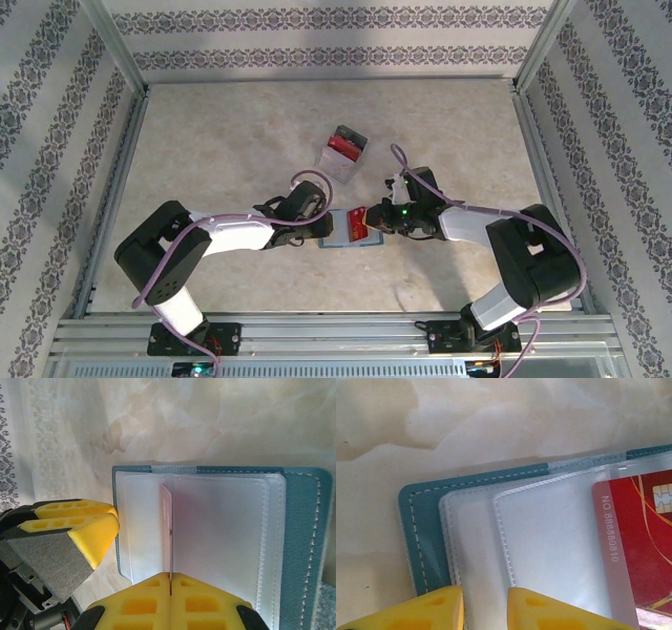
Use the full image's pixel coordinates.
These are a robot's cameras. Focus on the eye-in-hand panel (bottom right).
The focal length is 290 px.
The left/right displacement of the credit card at pixel x=670, y=559 relative to the tool tip is 7 cm to the right.
In the gripper's forward direction, the gap from the tips to the credit card at pixel x=670, y=559 measures 2 cm.
